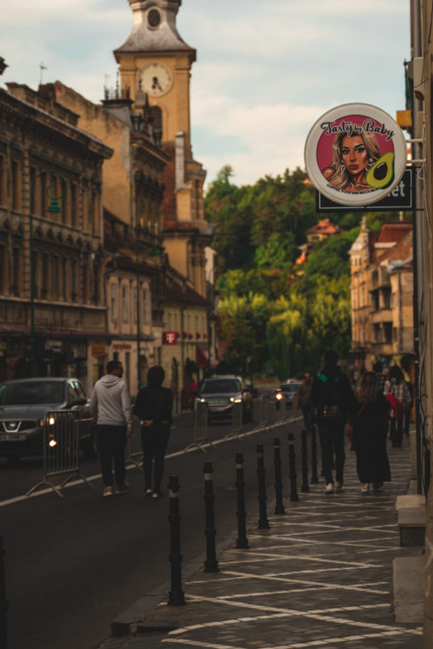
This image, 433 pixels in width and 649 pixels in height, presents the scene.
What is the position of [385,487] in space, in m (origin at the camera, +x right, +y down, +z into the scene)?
(2.46, 2.38, 20.71)

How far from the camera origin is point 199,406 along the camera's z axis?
32.3 m

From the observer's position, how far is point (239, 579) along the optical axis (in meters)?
11.1

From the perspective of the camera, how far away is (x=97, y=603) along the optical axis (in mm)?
10608

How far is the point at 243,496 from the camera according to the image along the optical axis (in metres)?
13.2

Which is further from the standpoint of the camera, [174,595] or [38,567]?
[38,567]

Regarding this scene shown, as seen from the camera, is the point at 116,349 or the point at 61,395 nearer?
the point at 61,395

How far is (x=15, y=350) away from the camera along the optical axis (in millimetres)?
55209

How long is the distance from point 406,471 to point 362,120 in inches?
535

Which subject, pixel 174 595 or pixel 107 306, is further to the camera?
pixel 107 306

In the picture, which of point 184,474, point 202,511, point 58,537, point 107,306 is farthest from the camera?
point 107,306

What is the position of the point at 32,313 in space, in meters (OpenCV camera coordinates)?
(-6.24, -0.38, 47.91)

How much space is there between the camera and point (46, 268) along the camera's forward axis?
63.1 meters

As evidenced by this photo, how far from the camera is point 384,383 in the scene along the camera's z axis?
35.1 metres

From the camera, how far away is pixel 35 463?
93.8ft

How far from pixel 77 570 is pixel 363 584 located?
2.86m

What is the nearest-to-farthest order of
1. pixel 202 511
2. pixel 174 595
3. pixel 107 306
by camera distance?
pixel 174 595 → pixel 202 511 → pixel 107 306

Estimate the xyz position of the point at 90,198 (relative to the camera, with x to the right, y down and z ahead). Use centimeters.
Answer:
(-639, -639, 7167)

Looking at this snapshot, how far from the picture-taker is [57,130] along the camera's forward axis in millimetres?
63637

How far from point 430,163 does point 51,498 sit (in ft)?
32.5

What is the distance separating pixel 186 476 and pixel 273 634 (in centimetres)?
1553

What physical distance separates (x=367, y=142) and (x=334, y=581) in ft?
11.5

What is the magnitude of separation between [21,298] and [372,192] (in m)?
47.7
